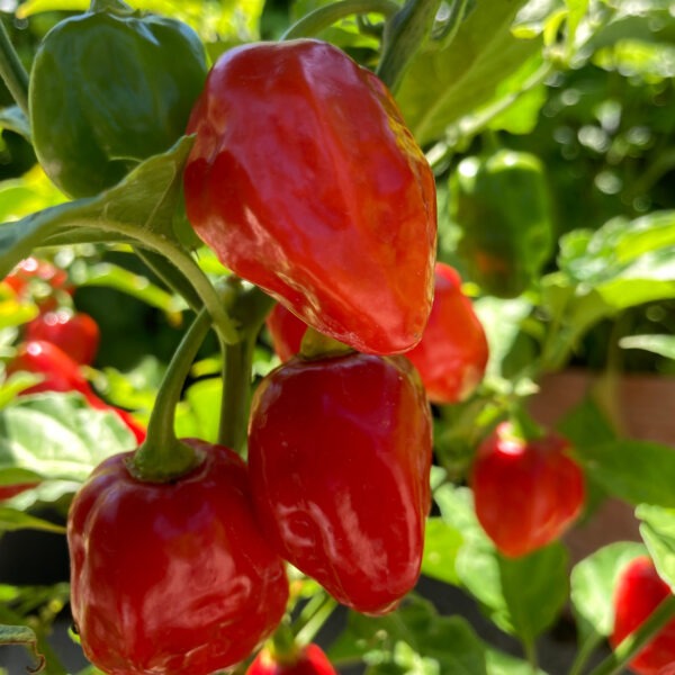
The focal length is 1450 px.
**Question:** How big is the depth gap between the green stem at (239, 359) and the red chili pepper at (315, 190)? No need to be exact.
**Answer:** 46mm

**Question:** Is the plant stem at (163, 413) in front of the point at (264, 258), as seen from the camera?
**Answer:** no

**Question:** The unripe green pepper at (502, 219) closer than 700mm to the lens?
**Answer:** yes

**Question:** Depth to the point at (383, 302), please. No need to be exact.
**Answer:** 204mm

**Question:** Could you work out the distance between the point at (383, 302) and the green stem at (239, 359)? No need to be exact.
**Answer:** 50mm

